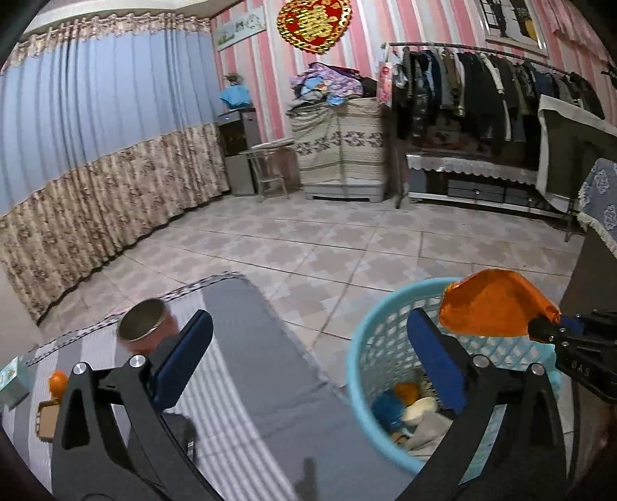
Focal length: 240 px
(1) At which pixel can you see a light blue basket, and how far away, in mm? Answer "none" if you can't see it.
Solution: (370, 347), 246 mm
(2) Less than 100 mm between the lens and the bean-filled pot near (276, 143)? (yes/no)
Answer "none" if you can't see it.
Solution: none
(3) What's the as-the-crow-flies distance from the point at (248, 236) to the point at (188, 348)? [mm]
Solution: About 1674 mm.
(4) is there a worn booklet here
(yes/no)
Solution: No.
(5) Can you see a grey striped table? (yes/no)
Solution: Yes.
